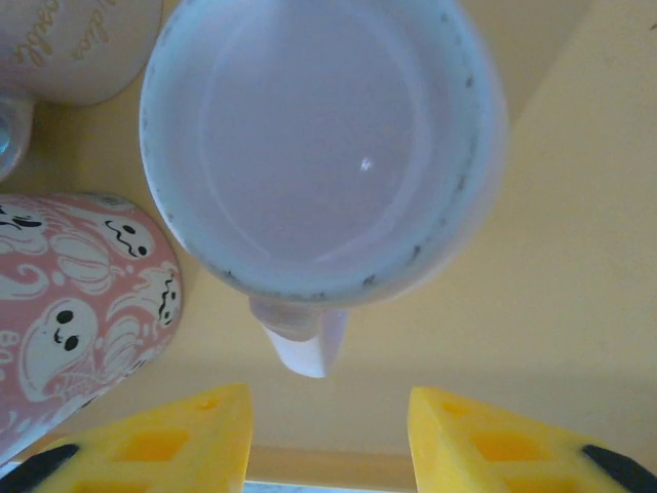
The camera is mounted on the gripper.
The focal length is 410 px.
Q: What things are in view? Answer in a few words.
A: Three mugs and yellow gripper fingers
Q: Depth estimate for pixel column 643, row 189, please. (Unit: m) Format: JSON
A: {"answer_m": 0.139}
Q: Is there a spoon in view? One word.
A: No
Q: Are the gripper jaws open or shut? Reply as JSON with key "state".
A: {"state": "open"}
